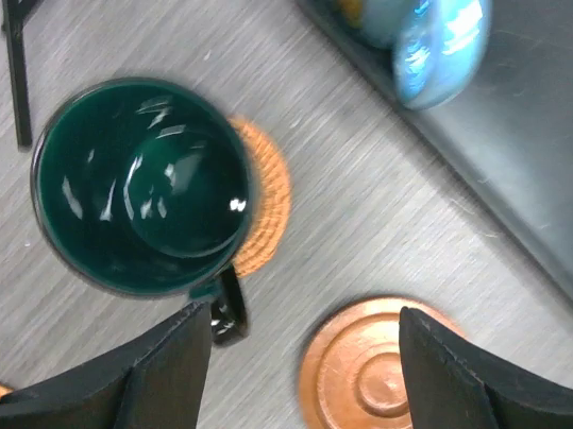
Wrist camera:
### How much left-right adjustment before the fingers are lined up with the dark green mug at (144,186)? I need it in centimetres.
Left 9.2 centimetres.

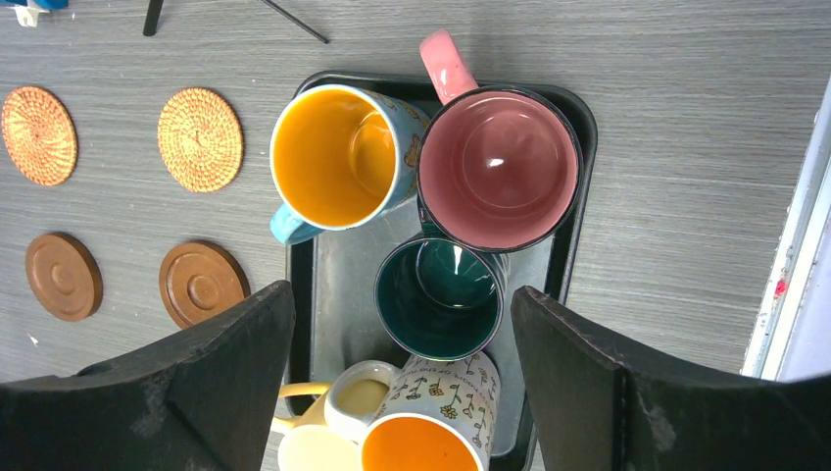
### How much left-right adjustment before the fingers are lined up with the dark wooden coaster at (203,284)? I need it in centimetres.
Left 21.4 centimetres.

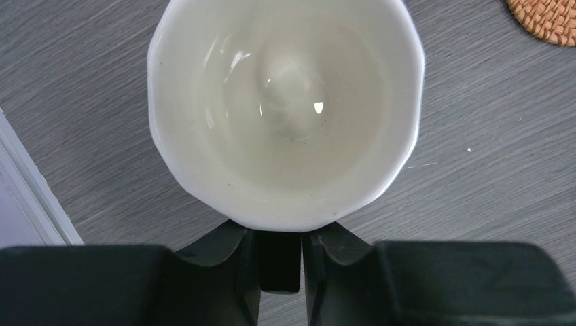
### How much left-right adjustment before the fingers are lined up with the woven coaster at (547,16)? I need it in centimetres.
Right 16.1 centimetres.

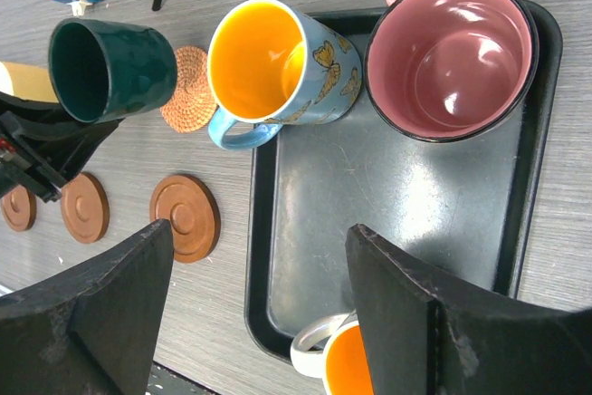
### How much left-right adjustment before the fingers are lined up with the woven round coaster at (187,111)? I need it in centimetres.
Left 8.9 centimetres.

